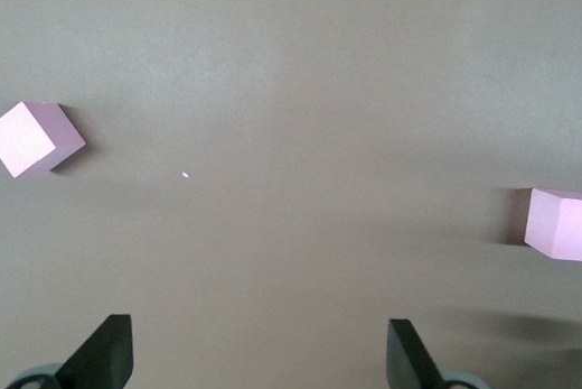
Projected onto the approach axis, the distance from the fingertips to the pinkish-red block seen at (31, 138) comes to 11.8 in.
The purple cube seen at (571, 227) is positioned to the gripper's right.
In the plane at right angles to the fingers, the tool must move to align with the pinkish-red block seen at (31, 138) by 10.3 in to the left and 3.0 in up.
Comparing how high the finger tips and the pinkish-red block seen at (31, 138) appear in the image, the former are lower.
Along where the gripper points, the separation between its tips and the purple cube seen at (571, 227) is 10.3 in.
